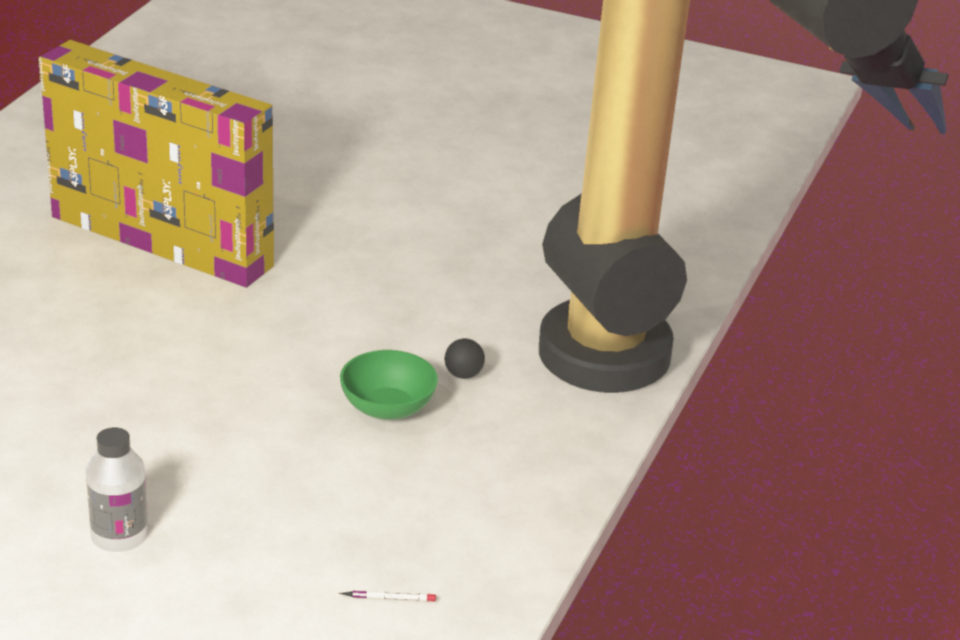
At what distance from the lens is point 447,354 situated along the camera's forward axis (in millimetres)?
2093

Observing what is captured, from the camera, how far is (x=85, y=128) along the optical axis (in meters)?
2.242

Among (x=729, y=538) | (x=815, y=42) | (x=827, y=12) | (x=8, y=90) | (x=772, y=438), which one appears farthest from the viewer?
(x=815, y=42)

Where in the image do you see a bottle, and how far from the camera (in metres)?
(116, 493), 1.817 metres

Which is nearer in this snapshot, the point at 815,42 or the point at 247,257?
the point at 247,257

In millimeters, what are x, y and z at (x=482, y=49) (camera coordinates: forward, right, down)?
(2763, 3, -370)

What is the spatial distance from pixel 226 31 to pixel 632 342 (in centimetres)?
93.5

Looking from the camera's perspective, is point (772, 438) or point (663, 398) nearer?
point (663, 398)

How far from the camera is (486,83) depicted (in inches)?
105.44

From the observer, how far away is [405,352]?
2.083 m

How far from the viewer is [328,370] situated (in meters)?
2.112

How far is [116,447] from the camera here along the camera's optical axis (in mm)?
1803

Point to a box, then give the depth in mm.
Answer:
(160, 161), 2208 mm

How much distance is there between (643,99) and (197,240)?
568 millimetres

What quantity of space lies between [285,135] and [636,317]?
0.658m

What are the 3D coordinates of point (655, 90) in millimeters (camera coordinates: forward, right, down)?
(1941, 169, -221)

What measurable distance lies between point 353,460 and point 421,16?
1.026m

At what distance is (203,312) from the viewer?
7.188ft

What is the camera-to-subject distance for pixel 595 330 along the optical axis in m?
2.094
